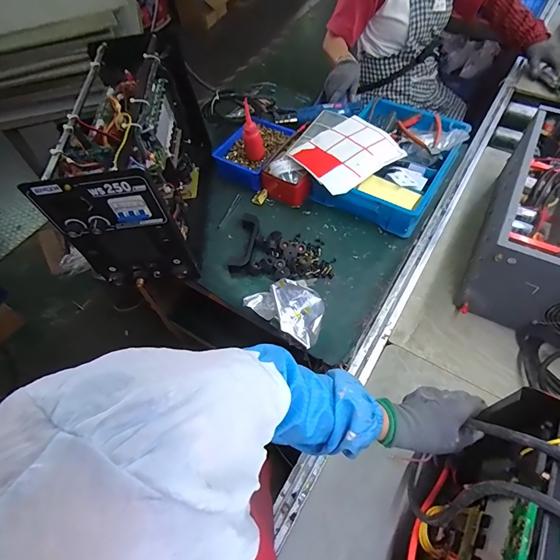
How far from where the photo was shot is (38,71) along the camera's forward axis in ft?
3.488

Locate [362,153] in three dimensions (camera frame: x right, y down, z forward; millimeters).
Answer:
(199, -306, 866)

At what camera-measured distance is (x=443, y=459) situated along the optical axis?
0.579 meters

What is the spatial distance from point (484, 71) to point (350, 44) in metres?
0.880

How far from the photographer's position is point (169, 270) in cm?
74.7

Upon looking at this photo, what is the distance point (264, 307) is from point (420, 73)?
1.127 metres

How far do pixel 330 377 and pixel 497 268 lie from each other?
38.6cm

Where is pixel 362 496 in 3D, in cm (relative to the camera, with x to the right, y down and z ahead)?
(13.4, 35.3, 58.3)

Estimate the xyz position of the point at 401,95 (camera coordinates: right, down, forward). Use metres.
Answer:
(0.447, -0.680, 1.316)

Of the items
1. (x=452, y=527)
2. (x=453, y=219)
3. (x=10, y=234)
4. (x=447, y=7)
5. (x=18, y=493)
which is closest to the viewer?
(x=18, y=493)

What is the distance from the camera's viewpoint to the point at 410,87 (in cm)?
130.7

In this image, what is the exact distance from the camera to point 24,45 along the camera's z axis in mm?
1067

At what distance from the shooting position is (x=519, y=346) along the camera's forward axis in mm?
696

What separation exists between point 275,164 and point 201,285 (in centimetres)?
35.7

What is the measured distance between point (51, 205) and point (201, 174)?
441 mm

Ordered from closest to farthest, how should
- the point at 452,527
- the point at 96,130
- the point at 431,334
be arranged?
the point at 452,527
the point at 96,130
the point at 431,334

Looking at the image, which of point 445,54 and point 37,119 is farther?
point 445,54

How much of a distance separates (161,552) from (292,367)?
0.816 feet

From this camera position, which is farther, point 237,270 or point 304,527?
point 237,270

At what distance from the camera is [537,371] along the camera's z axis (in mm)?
654

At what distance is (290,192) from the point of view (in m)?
0.893

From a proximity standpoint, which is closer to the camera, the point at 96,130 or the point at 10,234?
the point at 96,130

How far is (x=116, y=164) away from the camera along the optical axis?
54.6cm
